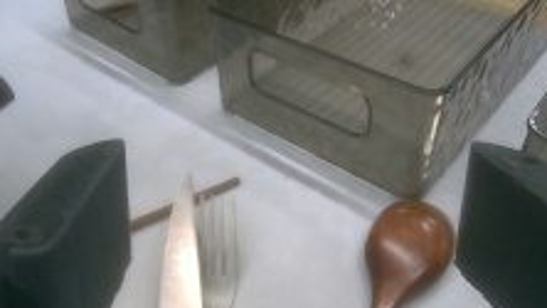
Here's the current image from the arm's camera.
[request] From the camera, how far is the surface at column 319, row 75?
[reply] 11.5 in.
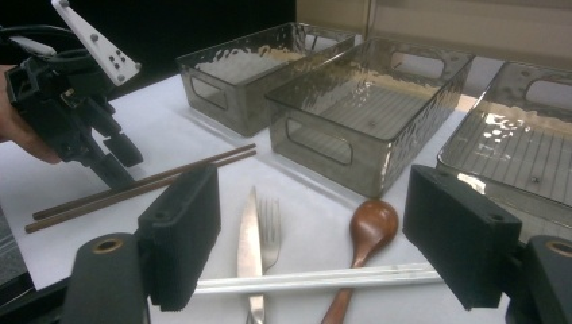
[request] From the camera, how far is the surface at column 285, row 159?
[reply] 14.2 in.
